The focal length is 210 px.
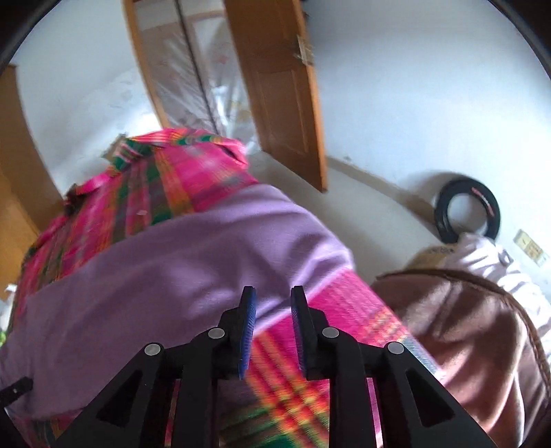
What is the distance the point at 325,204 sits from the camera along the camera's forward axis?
1276 mm

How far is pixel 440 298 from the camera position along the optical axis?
0.288 m

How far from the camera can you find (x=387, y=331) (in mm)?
110

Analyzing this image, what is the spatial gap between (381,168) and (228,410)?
1401 mm

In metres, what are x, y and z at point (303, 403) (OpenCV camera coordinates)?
(0.016, 0.092, 0.090)

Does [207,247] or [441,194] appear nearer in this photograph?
[207,247]

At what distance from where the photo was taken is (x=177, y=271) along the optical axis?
159 mm

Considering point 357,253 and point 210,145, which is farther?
point 357,253

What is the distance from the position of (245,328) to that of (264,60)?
159.0cm

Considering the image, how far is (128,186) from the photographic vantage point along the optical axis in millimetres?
387

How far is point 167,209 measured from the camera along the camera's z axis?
10.32 inches

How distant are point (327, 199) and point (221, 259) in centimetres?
123.1

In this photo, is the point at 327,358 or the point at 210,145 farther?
the point at 210,145

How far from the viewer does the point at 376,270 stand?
0.897 m

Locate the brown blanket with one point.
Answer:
[465,345]

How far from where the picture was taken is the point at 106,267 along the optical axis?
0.174 m

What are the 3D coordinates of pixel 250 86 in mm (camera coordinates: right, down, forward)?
(-207, -1295, 1493)

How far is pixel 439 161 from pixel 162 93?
6.485ft
